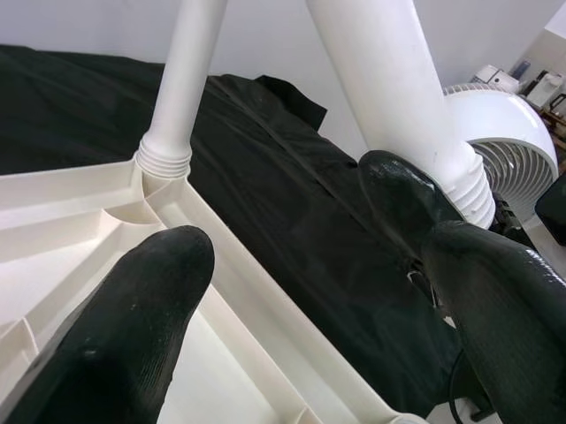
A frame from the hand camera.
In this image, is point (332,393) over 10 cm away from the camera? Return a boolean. True
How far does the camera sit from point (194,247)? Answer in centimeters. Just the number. 8.9
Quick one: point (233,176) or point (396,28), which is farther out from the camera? point (233,176)
